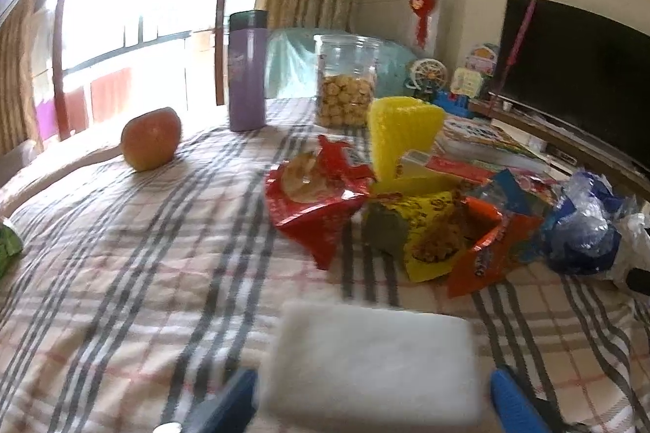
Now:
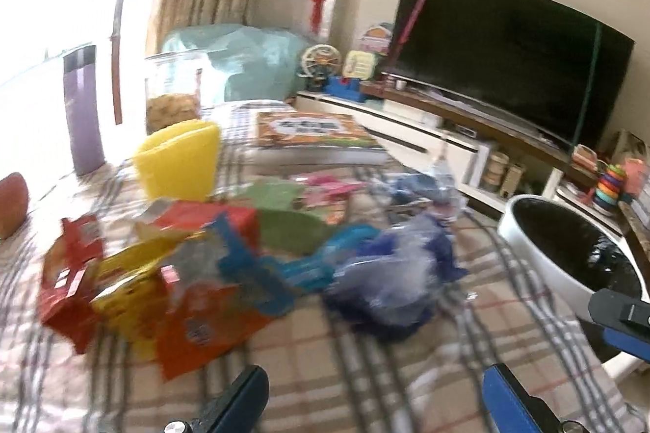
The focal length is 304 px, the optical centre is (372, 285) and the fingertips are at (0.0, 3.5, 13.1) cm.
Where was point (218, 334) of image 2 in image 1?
[494, 266]
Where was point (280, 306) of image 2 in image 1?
[528, 255]
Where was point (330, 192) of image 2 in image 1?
[537, 182]
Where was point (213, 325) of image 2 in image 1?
[494, 257]
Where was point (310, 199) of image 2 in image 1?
[524, 185]
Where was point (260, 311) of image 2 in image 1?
[518, 255]
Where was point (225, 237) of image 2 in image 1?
[505, 189]
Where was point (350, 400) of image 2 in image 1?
[584, 329]
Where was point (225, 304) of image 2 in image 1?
[509, 240]
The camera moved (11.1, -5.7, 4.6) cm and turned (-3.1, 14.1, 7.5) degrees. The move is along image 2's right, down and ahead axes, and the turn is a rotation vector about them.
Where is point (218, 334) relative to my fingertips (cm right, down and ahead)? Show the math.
In image 1: (494, 266)
Lens distortion: too large to triangulate
Depth ~ 14.6 cm
Right of the camera ~ -8.2 cm
Down from the camera ~ 2.6 cm
From the fingertips = (right, down, depth) - fingertips = (-8.2, 2.6, 14.6) - (0.0, 3.5, 13.1) = (-8.2, -0.9, 1.5) cm
Would closing now pinch that exact spot? no
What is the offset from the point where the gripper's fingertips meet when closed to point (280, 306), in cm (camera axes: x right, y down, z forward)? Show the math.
In image 1: (528, 255)
Lens distortion: too large to triangulate
Depth ~ 17.3 cm
Right of the camera ~ -5.4 cm
Down from the camera ~ 1.2 cm
From the fingertips = (right, down, depth) - fingertips = (-5.4, 1.2, 17.3) - (0.0, 3.5, 13.1) = (-5.4, -2.3, 4.2) cm
Would closing now pinch that exact spot? no
